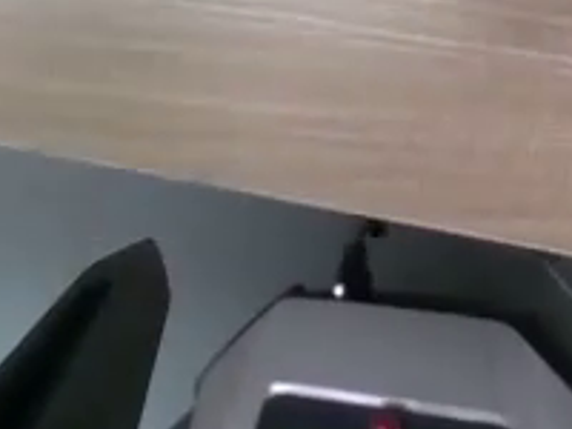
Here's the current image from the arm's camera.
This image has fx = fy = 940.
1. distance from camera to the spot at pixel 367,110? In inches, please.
14.1 inches
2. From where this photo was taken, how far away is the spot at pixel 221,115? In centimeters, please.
38.4 centimeters
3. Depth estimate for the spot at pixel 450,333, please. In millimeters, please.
839 millimeters
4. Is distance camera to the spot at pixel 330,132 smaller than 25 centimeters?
no
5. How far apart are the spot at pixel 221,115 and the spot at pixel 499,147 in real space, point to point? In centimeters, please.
11.2 centimeters
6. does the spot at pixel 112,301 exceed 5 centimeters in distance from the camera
yes
